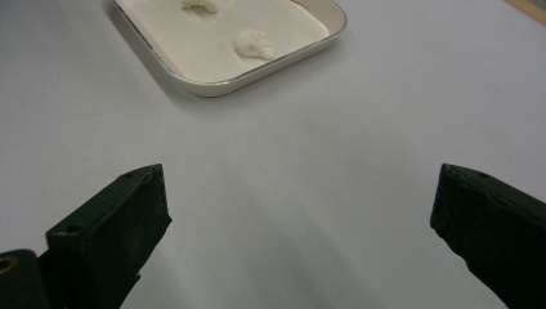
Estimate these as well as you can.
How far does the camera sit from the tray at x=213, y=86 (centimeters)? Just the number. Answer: 16.6
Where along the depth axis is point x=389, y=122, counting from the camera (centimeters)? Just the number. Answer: 19.5
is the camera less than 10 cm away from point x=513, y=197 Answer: Yes.
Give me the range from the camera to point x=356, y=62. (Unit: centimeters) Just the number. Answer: 22.3
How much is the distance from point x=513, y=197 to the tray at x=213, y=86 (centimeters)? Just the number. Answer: 14.6
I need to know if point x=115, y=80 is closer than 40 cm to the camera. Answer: Yes.
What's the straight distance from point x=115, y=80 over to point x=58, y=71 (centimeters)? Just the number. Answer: 3.5
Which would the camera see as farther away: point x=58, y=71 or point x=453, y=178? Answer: point x=58, y=71
